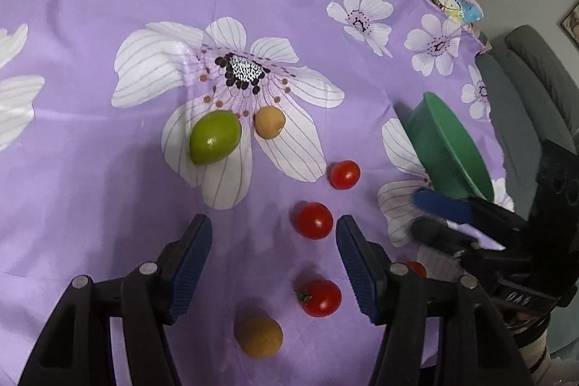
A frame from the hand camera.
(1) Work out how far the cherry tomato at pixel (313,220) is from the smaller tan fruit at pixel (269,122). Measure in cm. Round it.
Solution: About 9 centimetres
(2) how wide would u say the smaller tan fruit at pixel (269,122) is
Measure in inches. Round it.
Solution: About 1 inch
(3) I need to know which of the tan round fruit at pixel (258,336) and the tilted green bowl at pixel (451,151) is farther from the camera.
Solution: The tilted green bowl
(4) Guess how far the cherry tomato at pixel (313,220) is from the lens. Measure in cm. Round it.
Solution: About 17 centimetres
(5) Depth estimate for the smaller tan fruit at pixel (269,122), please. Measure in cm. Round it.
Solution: About 21 centimetres
